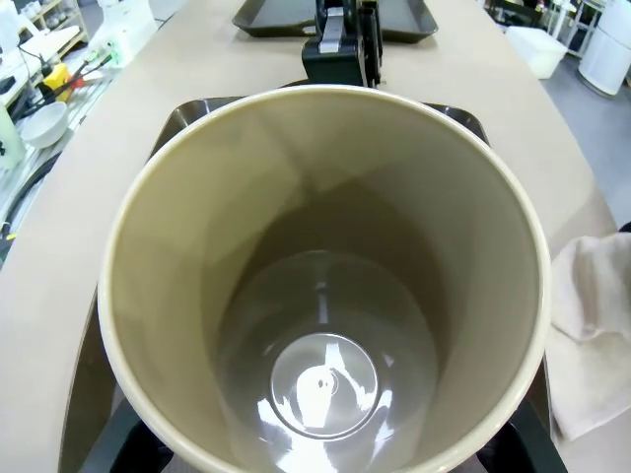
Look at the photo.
In this image, the depth of the empty brown-tan cup seen at x=325, y=297 is roughly 6.1 in.
Of the two, the spot at pixel x=95, y=249 and the spot at pixel x=331, y=224, the farther is the spot at pixel x=95, y=249.
The real-world distance between the empty brown-tan cup seen at x=325, y=297 and the spot at pixel x=198, y=248 is approximately 2.6 in.
From where the picture was taken, the spot at pixel x=525, y=310 is about 2.8 in away.
The photo places the spot at pixel x=78, y=46 at a depth of 95.0 in.
The spot at pixel x=414, y=365 has a depth from the camera of 5.3 in.
The spot at pixel x=584, y=397 has a depth from the camera of 7.2 in.
The direct distance between the spot at pixel x=78, y=46 and the spot at pixel x=331, y=224 works out to 145.7 in.
